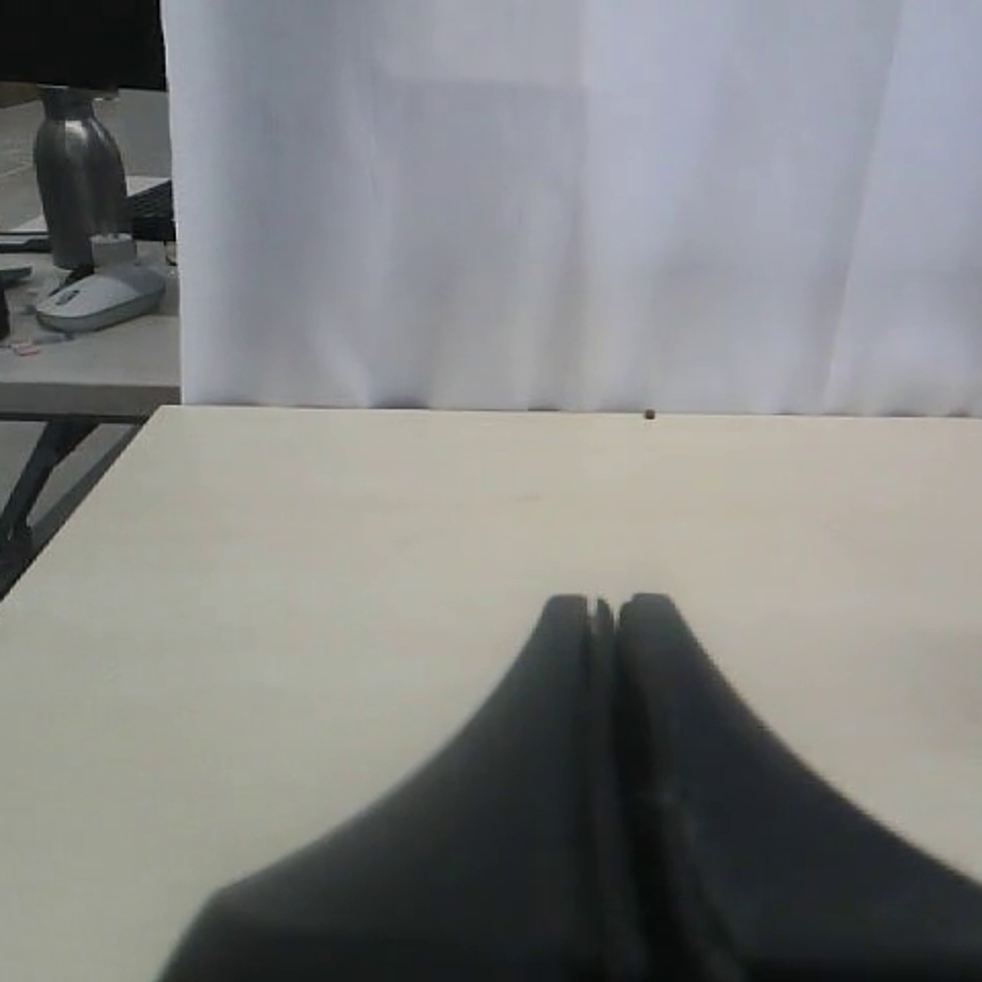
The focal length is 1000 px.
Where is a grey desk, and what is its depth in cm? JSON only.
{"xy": [76, 369], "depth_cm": 74.1}
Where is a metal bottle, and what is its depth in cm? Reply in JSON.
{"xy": [80, 156], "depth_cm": 90.4}
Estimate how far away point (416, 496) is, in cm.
57.7
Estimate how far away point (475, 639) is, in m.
0.461
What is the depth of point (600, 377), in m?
0.679
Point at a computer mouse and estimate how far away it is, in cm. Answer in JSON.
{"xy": [97, 301], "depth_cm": 81.5}
